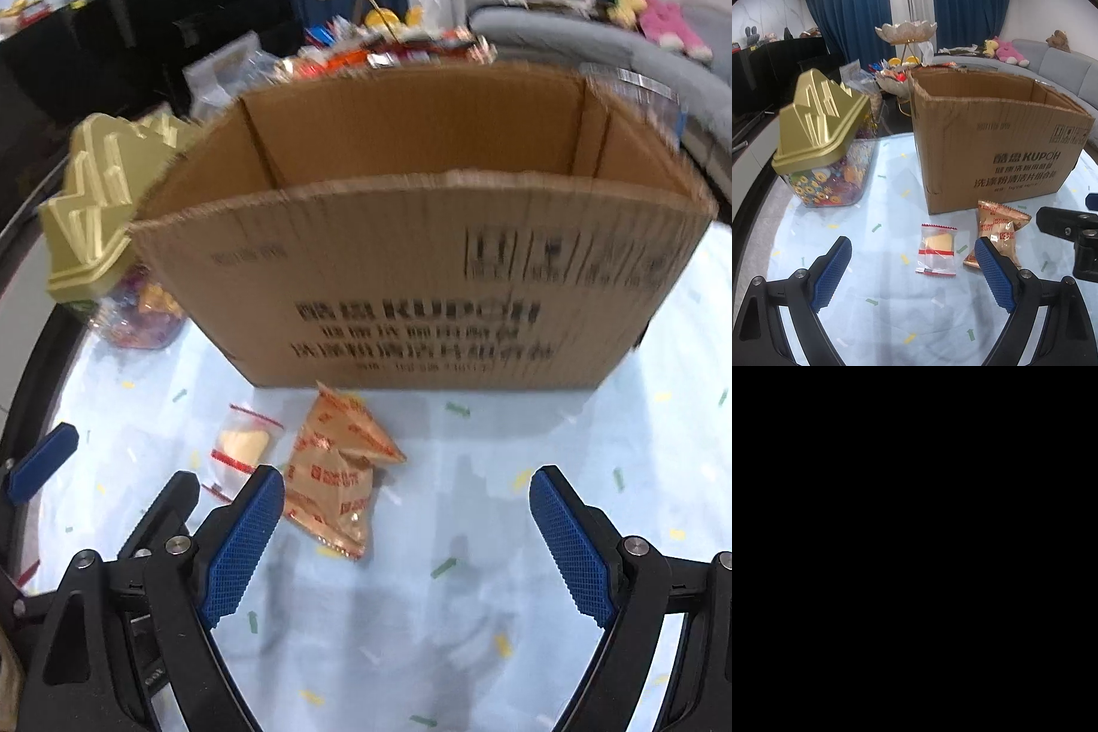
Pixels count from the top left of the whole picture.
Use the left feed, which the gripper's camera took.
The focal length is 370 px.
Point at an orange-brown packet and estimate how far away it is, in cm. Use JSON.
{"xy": [342, 469], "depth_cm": 17.2}
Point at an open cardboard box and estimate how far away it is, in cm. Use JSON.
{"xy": [414, 266], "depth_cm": 12.7}
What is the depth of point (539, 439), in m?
0.207
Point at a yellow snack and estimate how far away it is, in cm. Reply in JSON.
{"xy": [243, 445], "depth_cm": 21.1}
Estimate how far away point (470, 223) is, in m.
0.108
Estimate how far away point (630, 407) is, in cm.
20.8
